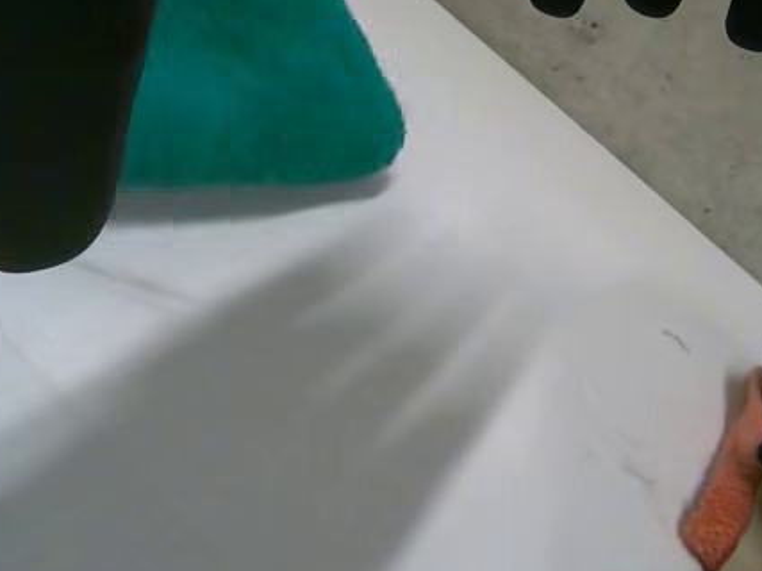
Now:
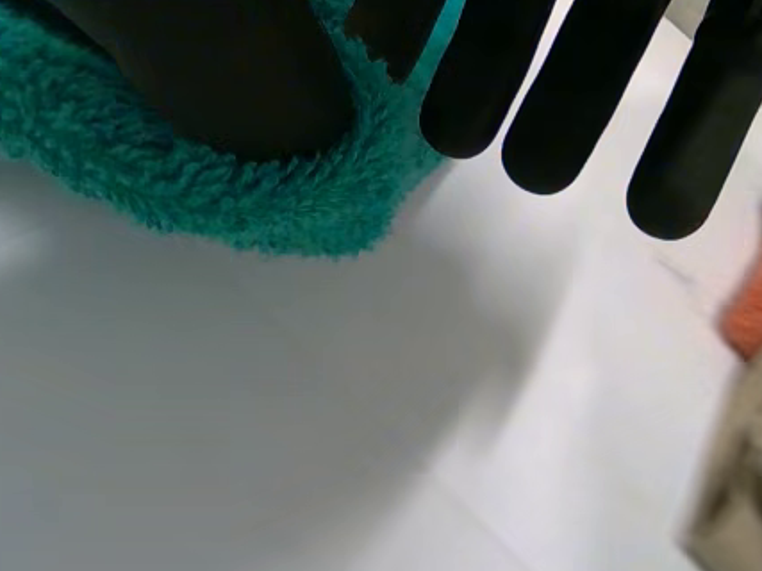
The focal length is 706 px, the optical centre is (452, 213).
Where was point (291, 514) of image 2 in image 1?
out of view
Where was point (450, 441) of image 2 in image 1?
out of view
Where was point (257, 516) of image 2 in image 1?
out of view
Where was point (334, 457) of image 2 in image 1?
out of view
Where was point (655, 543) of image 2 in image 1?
out of view
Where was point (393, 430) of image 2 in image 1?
out of view
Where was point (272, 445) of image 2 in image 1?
out of view
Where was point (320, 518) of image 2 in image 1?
out of view
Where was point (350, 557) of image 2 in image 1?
out of view
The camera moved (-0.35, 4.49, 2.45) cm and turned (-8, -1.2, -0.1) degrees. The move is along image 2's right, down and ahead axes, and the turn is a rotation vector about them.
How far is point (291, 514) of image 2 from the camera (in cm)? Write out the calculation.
Same point in image 1: out of view, so can't triangulate
Estimated depth ~ 13.6 cm
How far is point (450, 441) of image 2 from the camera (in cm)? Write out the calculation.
Same point in image 1: out of view, so can't triangulate
Estimated depth ~ 16.6 cm
